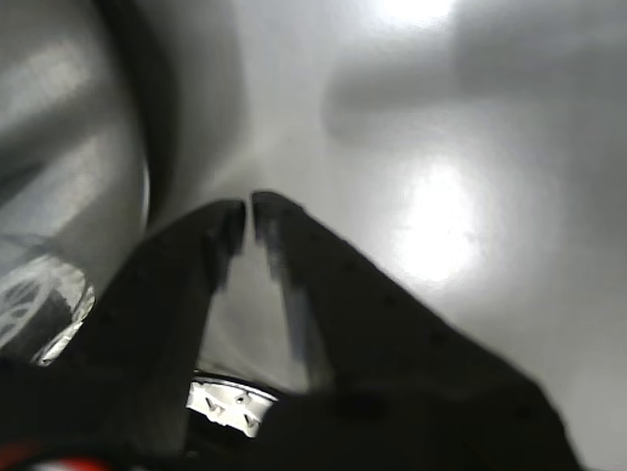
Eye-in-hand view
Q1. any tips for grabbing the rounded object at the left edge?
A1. Go slow and grip it gently but firmly, since its smooth curved side could slip.

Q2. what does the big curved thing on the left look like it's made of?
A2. It looks like shiny metal, maybe stainless steel.

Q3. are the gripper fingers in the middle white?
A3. no, they're black

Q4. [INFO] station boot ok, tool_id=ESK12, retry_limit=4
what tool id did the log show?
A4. ESK12

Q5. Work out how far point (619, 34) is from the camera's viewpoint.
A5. around 3.4 inches

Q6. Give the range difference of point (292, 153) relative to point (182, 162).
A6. around -1.0 inches

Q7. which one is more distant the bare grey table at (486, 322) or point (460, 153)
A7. the bare grey table at (486, 322)

